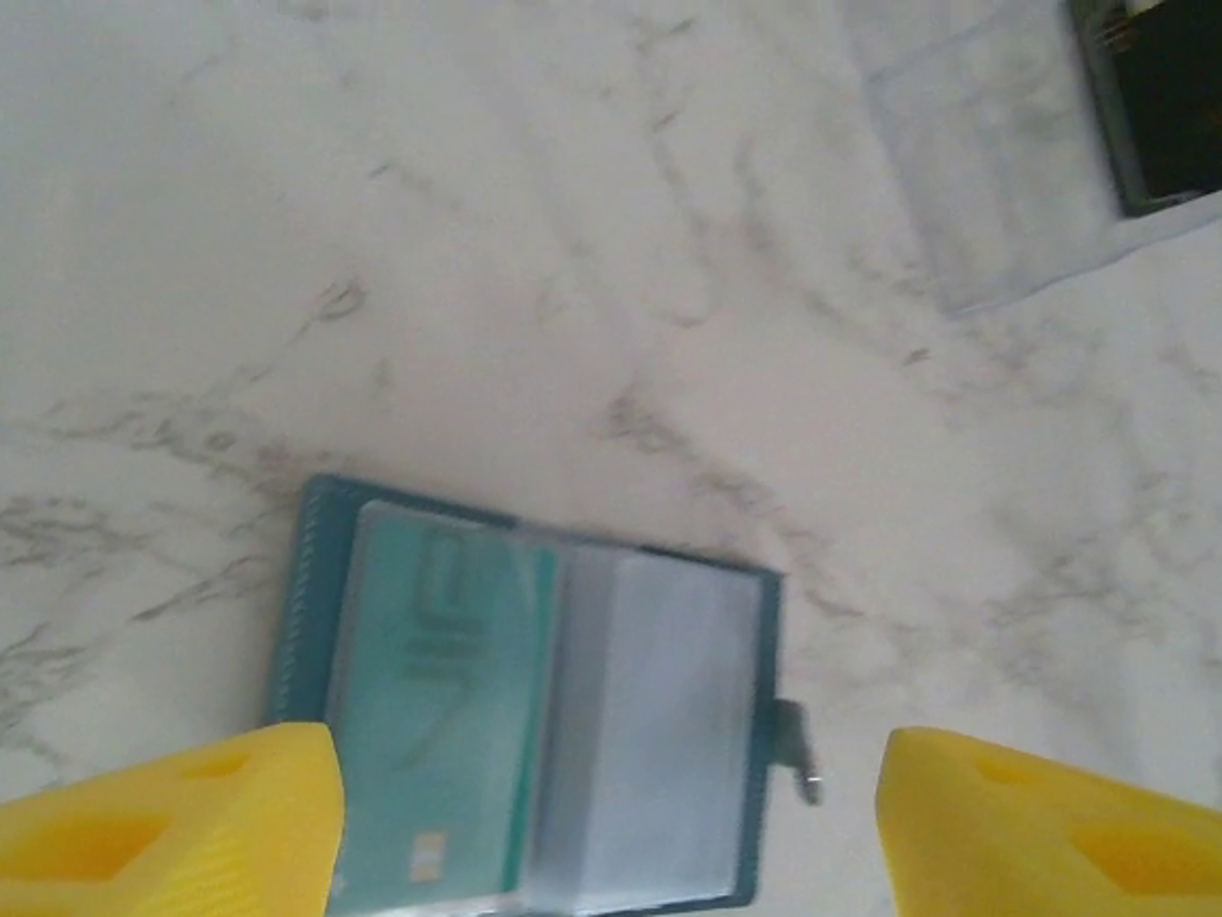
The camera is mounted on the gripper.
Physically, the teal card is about 0.088 metres in length.
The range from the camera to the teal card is 0.195 metres.
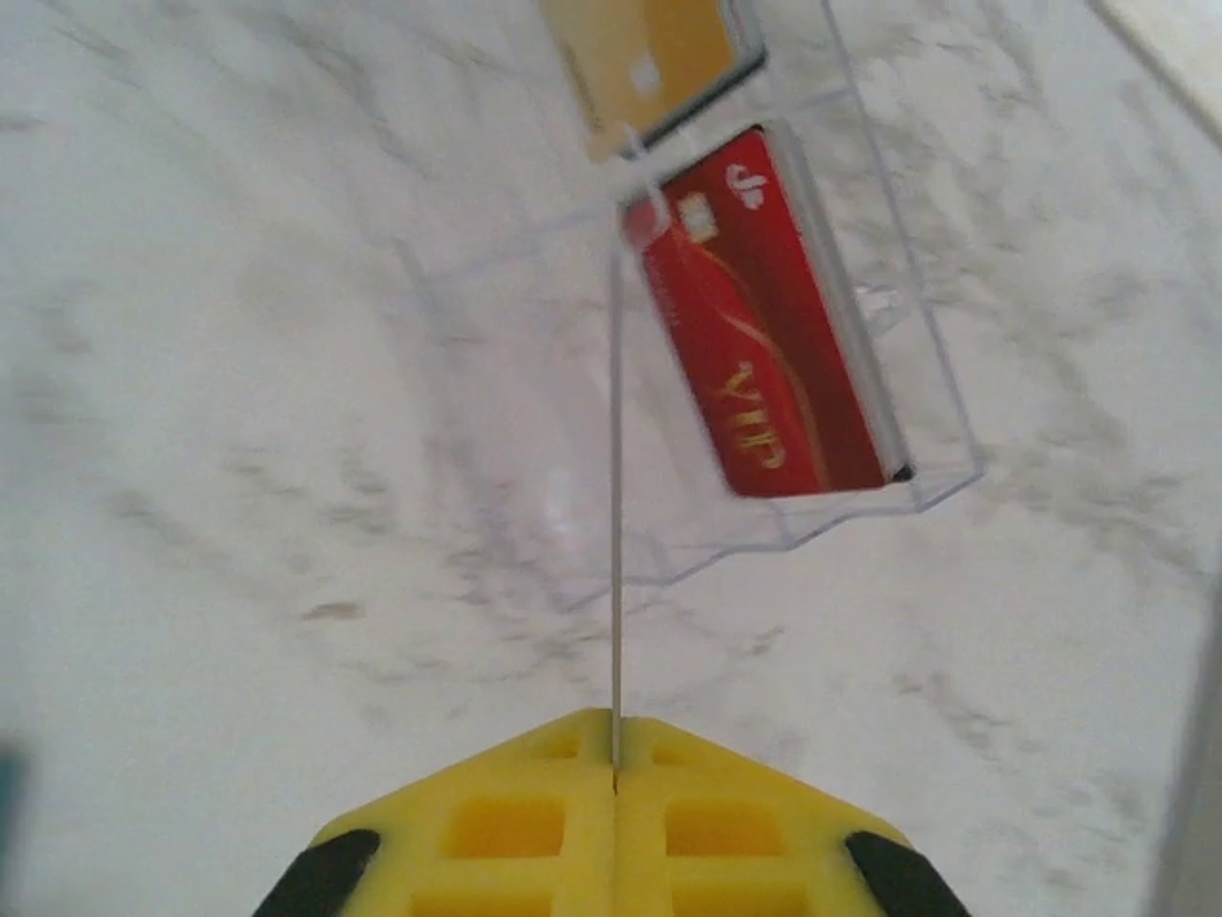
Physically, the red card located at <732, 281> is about 0.085 metres in length.
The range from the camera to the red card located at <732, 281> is 0.183 metres.
